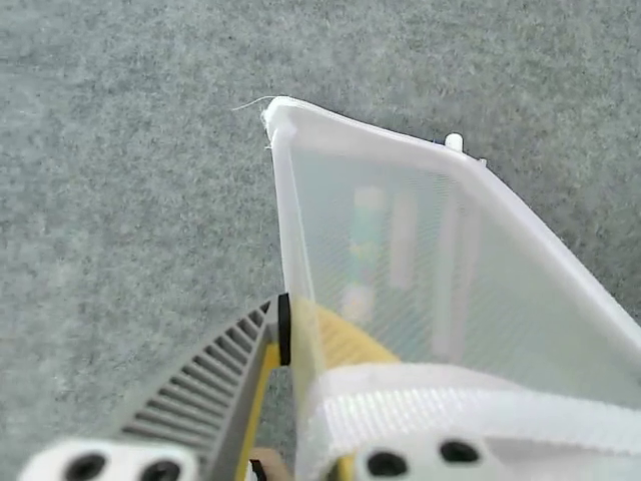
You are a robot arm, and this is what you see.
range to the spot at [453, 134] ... 11.8 inches.
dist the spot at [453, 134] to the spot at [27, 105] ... 10.1 inches.
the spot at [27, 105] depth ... 10.1 inches.
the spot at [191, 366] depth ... 3.8 inches.
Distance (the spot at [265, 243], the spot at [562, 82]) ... 9.2 inches.
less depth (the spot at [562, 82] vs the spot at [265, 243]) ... The spot at [265, 243].
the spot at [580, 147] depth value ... 12.4 inches.
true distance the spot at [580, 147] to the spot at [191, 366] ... 12.5 inches.
